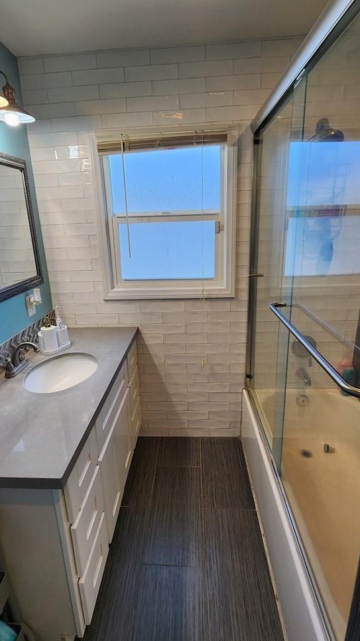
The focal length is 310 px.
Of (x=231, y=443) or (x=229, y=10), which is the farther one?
(x=231, y=443)

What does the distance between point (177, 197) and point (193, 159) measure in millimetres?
238

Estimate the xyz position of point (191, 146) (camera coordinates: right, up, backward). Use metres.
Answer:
(0.07, 1.01, -1.72)

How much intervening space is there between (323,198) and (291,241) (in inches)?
10.4

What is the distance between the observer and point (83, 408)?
124 centimetres

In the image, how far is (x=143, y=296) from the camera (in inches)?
79.1

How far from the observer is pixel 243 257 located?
1933mm

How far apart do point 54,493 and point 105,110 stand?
1908 millimetres

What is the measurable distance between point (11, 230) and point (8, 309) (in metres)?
0.43

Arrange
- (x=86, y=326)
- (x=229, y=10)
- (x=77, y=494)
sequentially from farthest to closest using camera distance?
(x=86, y=326)
(x=229, y=10)
(x=77, y=494)

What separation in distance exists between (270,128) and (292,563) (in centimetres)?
198

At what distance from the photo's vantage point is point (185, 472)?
2.04m

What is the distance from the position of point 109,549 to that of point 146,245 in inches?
66.4

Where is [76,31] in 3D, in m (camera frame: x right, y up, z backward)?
(-0.52, 1.46, -1.45)

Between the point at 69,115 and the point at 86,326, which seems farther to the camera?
the point at 86,326

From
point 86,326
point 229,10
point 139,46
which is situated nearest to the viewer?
point 229,10

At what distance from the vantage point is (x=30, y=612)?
3.85 feet

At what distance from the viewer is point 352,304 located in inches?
63.9

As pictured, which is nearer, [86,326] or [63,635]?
[63,635]

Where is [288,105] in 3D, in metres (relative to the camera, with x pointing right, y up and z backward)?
(0.50, 1.00, -1.37)

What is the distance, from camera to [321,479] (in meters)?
1.61

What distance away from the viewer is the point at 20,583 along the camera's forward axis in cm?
113

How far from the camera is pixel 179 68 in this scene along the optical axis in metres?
1.62
